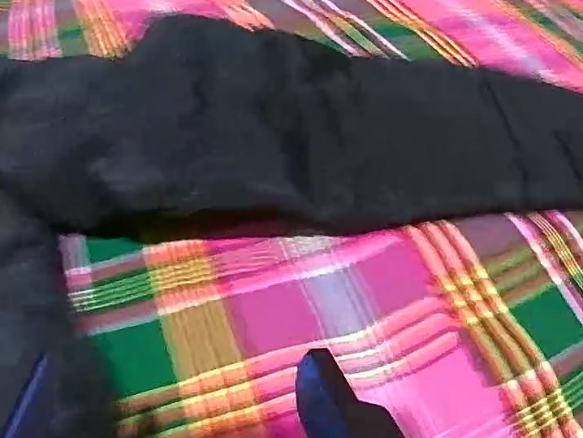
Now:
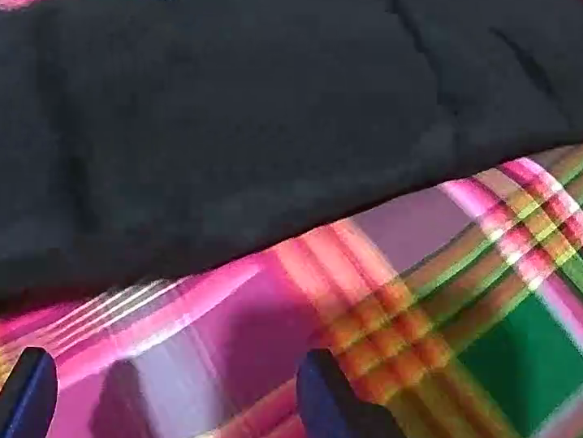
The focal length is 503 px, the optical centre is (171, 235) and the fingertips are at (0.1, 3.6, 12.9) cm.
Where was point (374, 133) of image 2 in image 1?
[473, 175]
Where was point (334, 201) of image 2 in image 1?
[447, 208]
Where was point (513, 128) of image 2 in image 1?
[554, 192]
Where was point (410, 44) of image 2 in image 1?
[502, 128]
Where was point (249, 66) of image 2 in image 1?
[402, 115]
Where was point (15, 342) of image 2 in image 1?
[219, 255]
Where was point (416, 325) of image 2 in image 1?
[487, 288]
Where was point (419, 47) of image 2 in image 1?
[508, 132]
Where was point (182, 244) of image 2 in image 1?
[356, 210]
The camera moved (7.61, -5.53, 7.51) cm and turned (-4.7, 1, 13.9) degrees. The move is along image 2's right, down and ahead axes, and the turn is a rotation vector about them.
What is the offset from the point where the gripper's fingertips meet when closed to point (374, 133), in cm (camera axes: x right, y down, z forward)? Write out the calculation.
In image 1: (473, 175)
Lens distortion: too large to triangulate
Depth ≈ 16.1 cm
Right of the camera ≈ 7.0 cm
Down from the camera ≈ -3.5 cm
Offset = (right, down, depth) − fingertips = (7.0, -3.5, 16.1) − (0.1, 3.6, 12.9) = (6.9, -7.1, 3.2) cm
Would closing now pinch that exact spot? no
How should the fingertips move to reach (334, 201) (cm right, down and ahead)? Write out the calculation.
In image 1: (447, 208)
Lens distortion: too large to triangulate
Depth ≈ 15.8 cm
Right of the camera ≈ 5.3 cm
Down from the camera ≈ -1.1 cm
Offset = (right, down, depth) − fingertips = (5.3, -1.1, 15.8) − (0.1, 3.6, 12.9) = (5.2, -4.7, 2.9) cm
Would closing now pinch that exact spot? no
